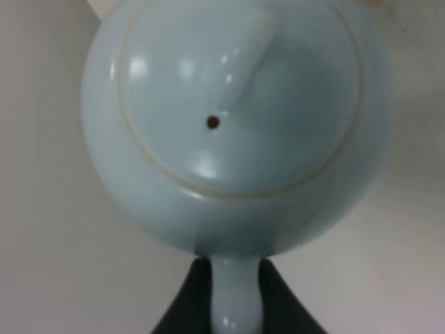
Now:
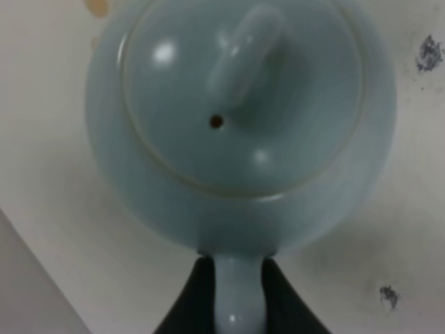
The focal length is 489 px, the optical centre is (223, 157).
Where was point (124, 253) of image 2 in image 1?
[348, 262]
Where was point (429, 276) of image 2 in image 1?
out of view
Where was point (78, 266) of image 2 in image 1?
[294, 258]
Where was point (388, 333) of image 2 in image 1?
out of view
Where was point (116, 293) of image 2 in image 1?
[335, 295]
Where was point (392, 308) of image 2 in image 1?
out of view
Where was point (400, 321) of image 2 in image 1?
out of view
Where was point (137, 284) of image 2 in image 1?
[361, 294]
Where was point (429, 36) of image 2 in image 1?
out of view
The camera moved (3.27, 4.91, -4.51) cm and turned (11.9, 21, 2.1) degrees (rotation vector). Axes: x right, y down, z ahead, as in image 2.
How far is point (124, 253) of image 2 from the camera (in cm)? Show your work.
Same point in image 1: (348, 262)
Lens distortion: small
Without the rotation = (348, 262) rotated by (-11.9, -21, -2.1) degrees = (173, 370)
Disparity in y = 370 - 253 = 117 px
Pixels from centre = 370 - 157 = 213 px
Depth = (focal length * move down - pixels from centre * move ahead) / disparity = (489 * 4.91 - 213 * (-4.51)) / 117 = (2400.99 - (-960.63)) / 117 = 3361.62 / 117 = 28.7 cm
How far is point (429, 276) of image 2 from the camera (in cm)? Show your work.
Same point in image 1: out of view, so can't triangulate
Depth ~ 21.5 cm
